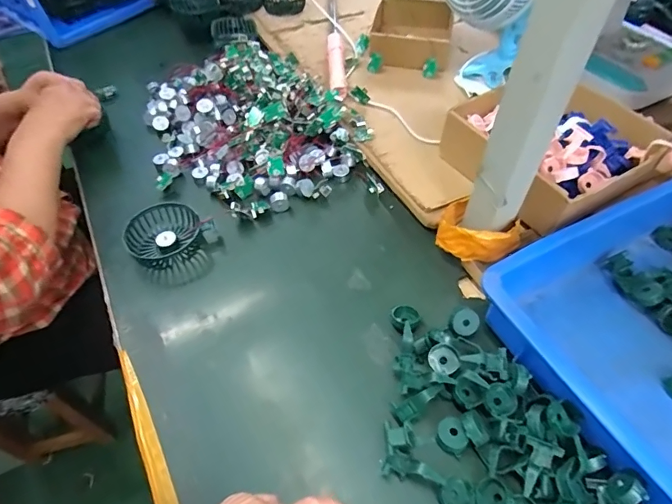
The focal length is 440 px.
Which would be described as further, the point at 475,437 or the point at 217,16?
the point at 217,16

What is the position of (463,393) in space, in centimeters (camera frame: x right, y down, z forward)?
(11.9, 13.2, 41.5)

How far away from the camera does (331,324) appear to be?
0.485 meters

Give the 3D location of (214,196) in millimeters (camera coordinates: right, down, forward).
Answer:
(-164, -74, 601)

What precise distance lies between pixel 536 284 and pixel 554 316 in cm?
3.9

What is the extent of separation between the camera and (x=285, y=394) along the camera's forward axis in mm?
441

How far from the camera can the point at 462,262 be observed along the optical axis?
49.8cm

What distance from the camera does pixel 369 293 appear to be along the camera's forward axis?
50.3cm

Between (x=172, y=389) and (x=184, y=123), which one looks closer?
(x=172, y=389)

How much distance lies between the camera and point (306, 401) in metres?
0.433

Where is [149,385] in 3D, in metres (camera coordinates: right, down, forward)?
(-0.185, 0.132, 0.439)

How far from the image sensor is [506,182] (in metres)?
0.441

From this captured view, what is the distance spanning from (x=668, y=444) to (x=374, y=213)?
37.8cm

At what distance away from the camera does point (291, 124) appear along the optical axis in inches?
24.64

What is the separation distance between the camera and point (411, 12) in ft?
2.676

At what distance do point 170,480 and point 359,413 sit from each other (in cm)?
17.6

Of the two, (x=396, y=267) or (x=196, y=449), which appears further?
(x=396, y=267)

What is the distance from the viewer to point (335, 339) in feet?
1.554

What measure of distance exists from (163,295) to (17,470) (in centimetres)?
83.6

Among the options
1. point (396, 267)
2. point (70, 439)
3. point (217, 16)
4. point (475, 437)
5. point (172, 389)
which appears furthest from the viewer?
point (70, 439)

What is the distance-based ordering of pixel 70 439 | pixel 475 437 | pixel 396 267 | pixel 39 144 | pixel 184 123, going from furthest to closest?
pixel 70 439 → pixel 184 123 → pixel 39 144 → pixel 396 267 → pixel 475 437

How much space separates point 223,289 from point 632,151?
0.531 m

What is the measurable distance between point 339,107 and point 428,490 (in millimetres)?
493
